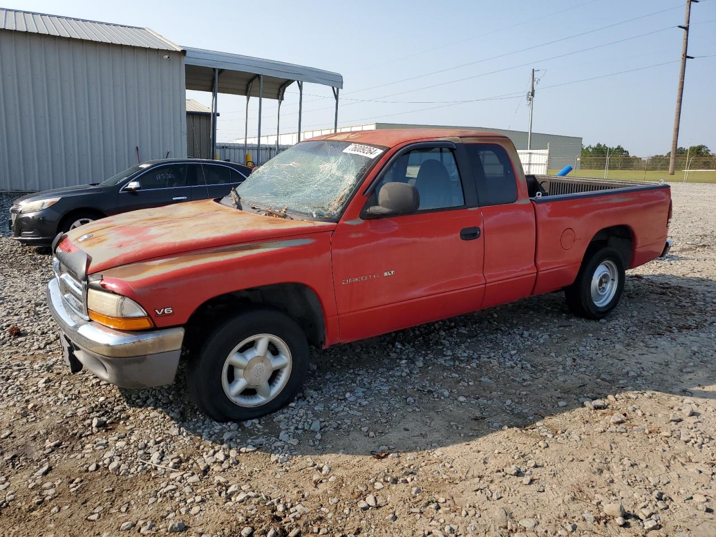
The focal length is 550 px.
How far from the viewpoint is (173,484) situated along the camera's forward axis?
2.98 m

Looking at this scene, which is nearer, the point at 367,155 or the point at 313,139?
the point at 367,155

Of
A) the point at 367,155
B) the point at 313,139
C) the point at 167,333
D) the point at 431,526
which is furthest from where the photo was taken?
the point at 313,139

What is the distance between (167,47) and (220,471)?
51.0 ft

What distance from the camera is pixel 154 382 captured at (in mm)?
3221

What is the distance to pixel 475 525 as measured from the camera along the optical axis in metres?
2.68

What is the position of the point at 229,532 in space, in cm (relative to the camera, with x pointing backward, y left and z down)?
(-263, 62, 127)

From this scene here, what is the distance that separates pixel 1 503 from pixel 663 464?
3.65 metres

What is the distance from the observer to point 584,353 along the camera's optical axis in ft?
16.0

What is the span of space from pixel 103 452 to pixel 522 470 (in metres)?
2.46

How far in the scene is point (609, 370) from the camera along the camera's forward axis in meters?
4.55

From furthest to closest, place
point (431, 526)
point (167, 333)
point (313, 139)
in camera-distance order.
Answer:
point (313, 139)
point (167, 333)
point (431, 526)

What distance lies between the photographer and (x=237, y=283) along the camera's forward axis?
333cm

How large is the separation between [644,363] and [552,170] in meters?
48.2

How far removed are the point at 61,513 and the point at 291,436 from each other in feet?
4.27

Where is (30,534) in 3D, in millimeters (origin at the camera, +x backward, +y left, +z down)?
(-2600, 1555, 1263)

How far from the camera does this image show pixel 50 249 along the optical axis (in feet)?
29.7

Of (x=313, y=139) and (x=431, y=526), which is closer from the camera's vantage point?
(x=431, y=526)

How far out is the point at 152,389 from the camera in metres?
4.02

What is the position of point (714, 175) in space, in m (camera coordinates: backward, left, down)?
(-41.44, -26.98, -7.05)

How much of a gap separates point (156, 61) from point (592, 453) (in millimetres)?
16092

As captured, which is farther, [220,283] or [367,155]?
[367,155]

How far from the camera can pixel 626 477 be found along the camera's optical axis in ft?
10.1
